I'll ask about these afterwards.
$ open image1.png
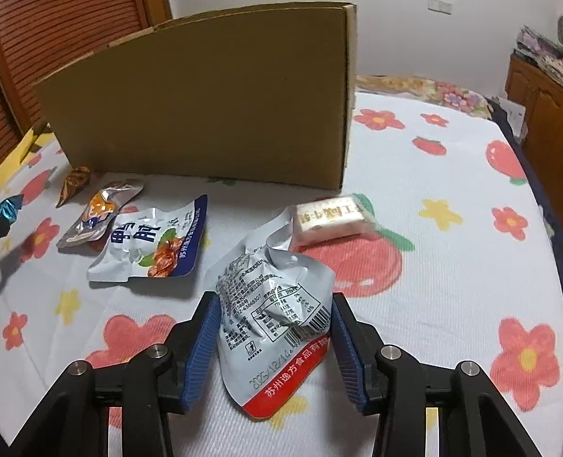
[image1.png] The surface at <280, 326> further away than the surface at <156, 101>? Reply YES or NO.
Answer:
NO
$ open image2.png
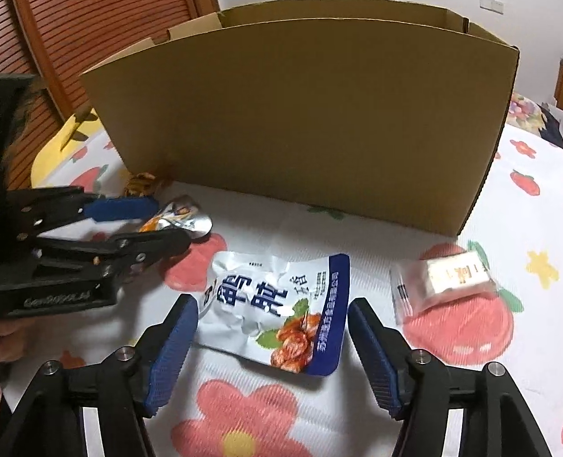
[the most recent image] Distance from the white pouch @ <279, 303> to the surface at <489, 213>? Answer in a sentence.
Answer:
It's about 0.163 metres.
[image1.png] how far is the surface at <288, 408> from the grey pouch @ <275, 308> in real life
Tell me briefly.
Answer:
Somewhere around 0.047 metres.
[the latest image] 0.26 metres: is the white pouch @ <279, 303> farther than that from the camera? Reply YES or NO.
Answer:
NO
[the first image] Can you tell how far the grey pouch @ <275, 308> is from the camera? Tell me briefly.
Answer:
Looks like 0.104 metres.
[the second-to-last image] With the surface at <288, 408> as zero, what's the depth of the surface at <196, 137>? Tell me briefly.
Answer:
Estimated 0.083 metres.
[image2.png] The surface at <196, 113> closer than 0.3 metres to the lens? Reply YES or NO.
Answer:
YES
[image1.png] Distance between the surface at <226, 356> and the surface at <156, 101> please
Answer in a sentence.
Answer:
It comes to 0.168 metres.
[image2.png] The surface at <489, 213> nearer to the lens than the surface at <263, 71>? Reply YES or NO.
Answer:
NO
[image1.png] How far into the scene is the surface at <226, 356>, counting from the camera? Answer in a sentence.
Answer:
It's roughly 0.107 metres from the lens.
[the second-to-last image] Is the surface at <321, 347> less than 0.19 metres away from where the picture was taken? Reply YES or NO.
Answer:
YES
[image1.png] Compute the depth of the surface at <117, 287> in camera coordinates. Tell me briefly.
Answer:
About 0.149 metres.
